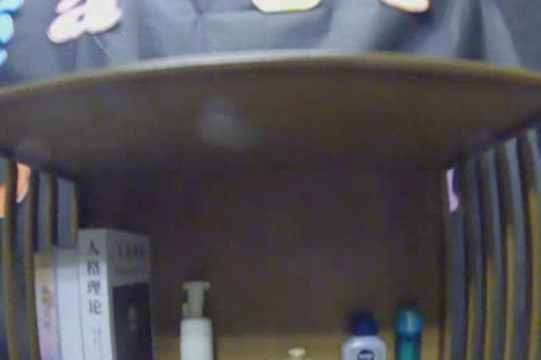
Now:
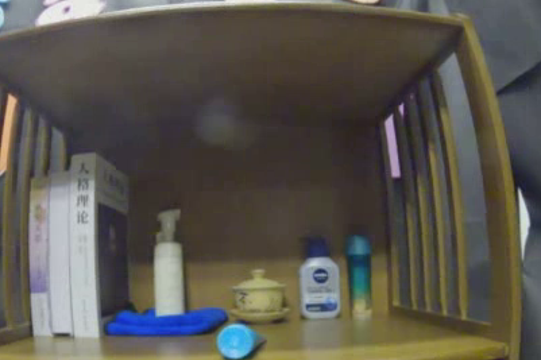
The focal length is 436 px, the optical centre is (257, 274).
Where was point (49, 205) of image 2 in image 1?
[57, 288]
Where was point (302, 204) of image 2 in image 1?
[350, 269]
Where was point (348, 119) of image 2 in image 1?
[404, 169]
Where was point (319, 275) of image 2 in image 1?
[363, 356]
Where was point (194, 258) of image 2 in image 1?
[226, 331]
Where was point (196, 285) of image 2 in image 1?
out of view
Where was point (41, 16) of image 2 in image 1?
[53, 26]
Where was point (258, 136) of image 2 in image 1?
[300, 187]
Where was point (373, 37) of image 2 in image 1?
[459, 95]
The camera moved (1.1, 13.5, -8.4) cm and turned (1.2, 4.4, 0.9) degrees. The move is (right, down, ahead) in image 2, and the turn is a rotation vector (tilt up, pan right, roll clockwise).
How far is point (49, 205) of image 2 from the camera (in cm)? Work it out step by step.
Match in image 1: (57, 288)
Lens distortion: too large to triangulate
Depth ≈ 52.2 cm
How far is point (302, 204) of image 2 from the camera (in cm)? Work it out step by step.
Match in image 1: (350, 269)
Lens distortion: too large to triangulate
Depth ≈ 70.3 cm
